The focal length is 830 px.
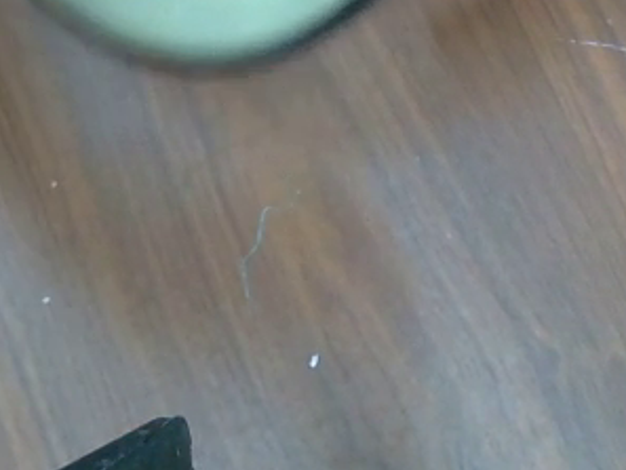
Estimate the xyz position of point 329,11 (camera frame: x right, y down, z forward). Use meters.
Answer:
(0.004, -0.041, 0.161)

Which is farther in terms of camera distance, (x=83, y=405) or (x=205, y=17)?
(x=83, y=405)

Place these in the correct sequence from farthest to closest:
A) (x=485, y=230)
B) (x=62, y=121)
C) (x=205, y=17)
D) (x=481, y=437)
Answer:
(x=62, y=121) → (x=485, y=230) → (x=481, y=437) → (x=205, y=17)

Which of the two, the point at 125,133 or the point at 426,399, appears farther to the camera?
the point at 125,133

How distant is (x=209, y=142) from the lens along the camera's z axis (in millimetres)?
370

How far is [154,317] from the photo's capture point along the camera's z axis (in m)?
0.350

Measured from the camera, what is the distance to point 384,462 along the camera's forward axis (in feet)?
1.075

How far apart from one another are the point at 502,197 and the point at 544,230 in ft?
0.077

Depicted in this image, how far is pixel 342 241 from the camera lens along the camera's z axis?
13.97 inches

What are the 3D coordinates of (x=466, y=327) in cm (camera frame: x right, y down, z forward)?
(6.4, 3.9, 34.1)

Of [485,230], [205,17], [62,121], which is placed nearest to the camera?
[205,17]

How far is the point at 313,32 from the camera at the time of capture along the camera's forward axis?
16.5 cm

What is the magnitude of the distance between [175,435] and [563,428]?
0.227 metres

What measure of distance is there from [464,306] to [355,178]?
73mm

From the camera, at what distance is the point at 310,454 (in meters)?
0.330

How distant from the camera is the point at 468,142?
1.196ft

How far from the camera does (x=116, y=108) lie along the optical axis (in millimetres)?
377

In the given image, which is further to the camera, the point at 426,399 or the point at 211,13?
the point at 426,399

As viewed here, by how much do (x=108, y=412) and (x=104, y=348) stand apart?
2.6 cm

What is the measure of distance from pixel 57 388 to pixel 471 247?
0.178m

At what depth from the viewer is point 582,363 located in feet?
1.095

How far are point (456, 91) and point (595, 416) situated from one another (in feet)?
0.505

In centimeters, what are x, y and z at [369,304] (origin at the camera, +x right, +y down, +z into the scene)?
(2.4, 2.9, 34.6)
